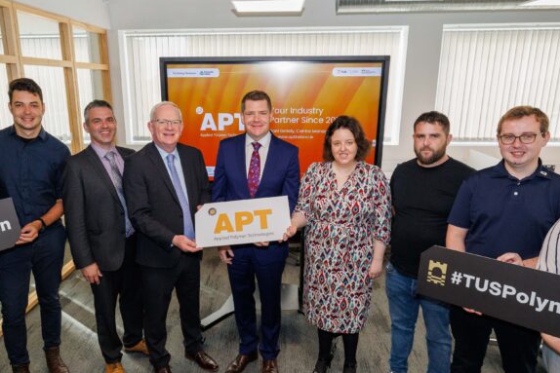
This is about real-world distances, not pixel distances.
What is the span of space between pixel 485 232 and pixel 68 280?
4.04 meters

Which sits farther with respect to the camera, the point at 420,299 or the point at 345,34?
the point at 345,34

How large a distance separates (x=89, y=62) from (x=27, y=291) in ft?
12.9

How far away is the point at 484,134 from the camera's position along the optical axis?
266 inches

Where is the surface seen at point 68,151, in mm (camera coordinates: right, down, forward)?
(-1354, -220, 2760)

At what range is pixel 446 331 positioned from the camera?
264 centimetres

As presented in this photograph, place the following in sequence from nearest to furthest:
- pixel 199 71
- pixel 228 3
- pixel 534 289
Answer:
pixel 534 289 < pixel 199 71 < pixel 228 3

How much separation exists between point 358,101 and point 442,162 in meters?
1.99

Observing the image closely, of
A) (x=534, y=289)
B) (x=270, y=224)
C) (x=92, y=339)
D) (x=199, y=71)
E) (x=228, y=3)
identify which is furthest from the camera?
(x=228, y=3)

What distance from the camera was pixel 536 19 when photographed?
20.9 feet

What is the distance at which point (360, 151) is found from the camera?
2.62 m

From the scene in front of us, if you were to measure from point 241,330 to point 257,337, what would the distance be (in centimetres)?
16

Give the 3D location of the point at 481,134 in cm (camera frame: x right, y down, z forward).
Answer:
(280, -69, 674)

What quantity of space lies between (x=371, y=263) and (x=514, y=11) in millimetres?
5205

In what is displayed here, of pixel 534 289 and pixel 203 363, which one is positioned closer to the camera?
pixel 534 289

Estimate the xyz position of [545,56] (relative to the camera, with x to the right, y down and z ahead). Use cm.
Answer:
(348, -168, 653)

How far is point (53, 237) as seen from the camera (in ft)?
8.83

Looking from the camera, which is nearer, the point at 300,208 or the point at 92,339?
the point at 300,208

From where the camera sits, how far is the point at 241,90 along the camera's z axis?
14.4ft

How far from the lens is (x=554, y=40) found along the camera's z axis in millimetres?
6491

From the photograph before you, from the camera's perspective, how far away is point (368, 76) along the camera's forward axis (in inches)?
171

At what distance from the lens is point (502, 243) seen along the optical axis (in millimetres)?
2126

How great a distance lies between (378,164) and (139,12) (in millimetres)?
3962
